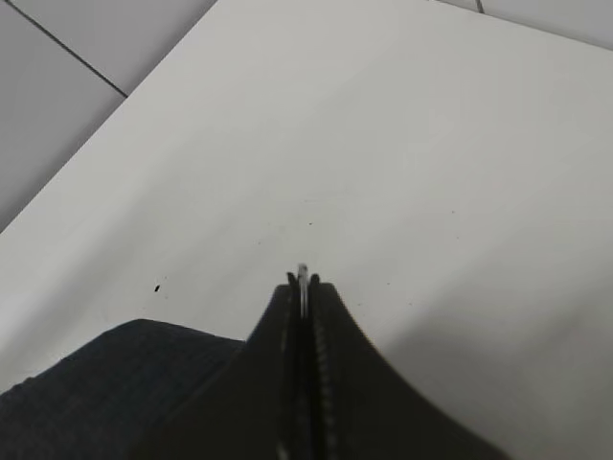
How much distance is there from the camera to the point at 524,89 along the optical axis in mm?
325

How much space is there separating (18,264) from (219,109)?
33.1 cm

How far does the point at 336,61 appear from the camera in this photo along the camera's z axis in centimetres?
45.3

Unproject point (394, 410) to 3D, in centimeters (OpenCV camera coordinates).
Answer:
(1.2, 2.8, 6.7)

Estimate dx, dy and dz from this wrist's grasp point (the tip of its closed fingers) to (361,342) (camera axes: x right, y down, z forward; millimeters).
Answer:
(11, -1, -34)

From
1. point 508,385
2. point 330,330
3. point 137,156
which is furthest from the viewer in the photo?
point 137,156

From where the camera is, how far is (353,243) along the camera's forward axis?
0.34 meters

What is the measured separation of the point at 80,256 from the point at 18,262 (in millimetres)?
134

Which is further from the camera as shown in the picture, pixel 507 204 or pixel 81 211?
pixel 81 211

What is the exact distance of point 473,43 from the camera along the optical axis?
0.37 m

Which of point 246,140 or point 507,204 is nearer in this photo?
point 507,204

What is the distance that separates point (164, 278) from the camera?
435mm

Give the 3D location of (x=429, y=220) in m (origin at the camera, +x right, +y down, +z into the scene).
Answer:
(0.081, 0.006, 0.317)

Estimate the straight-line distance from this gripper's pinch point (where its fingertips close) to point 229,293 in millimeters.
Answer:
273

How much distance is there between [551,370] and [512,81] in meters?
0.20

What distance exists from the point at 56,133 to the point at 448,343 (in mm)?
588

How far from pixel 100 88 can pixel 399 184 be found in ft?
1.56

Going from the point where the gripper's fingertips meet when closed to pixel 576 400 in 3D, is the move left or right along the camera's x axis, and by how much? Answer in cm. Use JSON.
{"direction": "right", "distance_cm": 13.0}

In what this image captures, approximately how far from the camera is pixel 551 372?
239 mm

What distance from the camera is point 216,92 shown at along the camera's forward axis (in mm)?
545

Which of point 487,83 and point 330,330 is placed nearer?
point 330,330

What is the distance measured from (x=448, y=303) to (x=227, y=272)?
18.9cm

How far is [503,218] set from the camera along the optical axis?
29.0 centimetres

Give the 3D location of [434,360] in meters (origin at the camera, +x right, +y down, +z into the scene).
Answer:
(0.072, 0.085, 0.272)

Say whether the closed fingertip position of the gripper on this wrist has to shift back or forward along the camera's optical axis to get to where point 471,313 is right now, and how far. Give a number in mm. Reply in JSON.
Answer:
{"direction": "forward", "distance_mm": 153}

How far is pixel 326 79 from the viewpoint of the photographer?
449 millimetres

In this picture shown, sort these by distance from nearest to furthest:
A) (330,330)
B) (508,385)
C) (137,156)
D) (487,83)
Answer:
(330,330) < (508,385) < (487,83) < (137,156)
